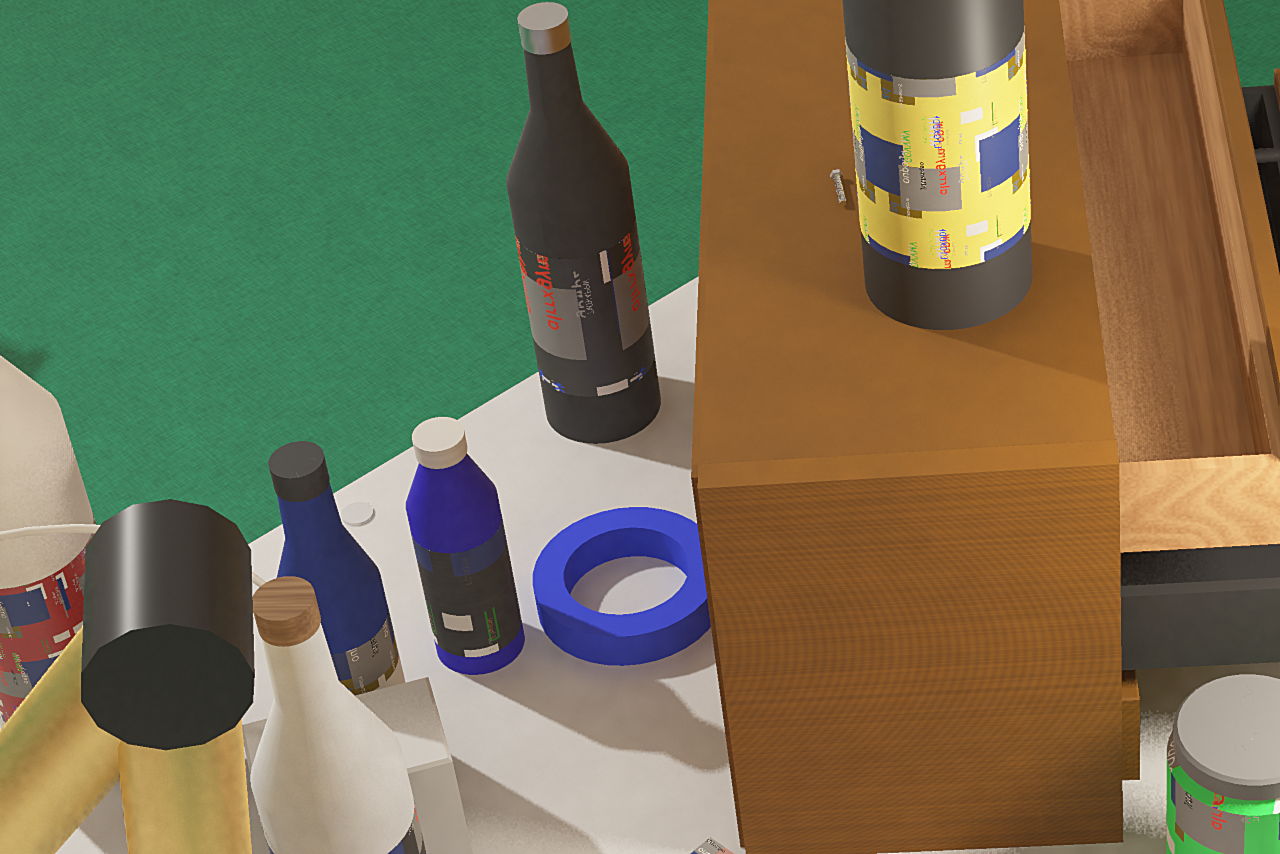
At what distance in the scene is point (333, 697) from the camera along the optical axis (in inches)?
56.40

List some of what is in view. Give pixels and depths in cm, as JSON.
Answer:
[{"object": "coin", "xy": [357, 513], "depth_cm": 189.8}]

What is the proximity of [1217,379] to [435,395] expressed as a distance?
171.9 cm

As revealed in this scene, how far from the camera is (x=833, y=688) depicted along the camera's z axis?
1.555m

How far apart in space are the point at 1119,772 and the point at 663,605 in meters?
0.312

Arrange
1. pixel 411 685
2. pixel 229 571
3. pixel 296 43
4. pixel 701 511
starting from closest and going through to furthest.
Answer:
1. pixel 229 571
2. pixel 701 511
3. pixel 411 685
4. pixel 296 43

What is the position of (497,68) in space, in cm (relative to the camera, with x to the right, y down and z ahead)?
(-17.8, -44.7, 372.9)

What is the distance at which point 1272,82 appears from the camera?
3.521 meters

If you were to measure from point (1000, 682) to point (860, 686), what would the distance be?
72 millimetres

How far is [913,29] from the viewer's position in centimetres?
142.5

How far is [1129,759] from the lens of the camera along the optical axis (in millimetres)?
1620

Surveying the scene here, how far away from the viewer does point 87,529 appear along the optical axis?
1.493 m

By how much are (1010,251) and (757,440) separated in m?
0.165

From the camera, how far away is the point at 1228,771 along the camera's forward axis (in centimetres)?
146.9

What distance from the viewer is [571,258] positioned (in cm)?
183.1

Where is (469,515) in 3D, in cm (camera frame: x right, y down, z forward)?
(-9.7, 5.0, 170.4)

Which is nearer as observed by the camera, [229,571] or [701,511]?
[229,571]

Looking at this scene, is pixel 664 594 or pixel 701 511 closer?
pixel 701 511
